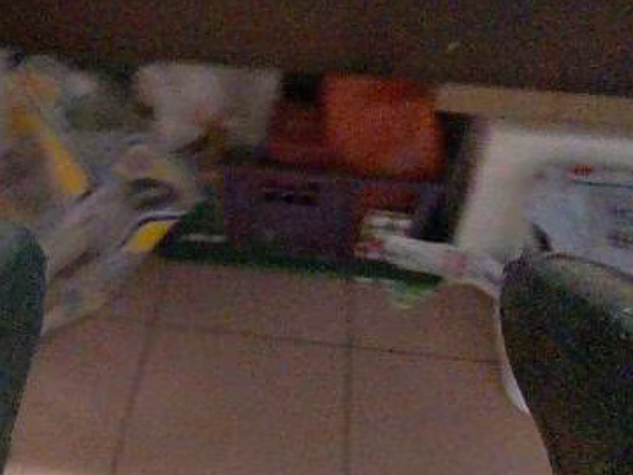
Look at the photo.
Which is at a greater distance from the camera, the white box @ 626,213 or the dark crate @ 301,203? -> dark crate
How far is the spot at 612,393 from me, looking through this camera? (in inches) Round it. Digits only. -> 3
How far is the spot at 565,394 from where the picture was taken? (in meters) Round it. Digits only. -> 0.09
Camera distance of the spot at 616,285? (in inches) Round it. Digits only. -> 3
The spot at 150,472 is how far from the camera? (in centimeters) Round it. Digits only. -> 87
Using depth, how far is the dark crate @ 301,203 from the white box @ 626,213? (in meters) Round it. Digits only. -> 0.41
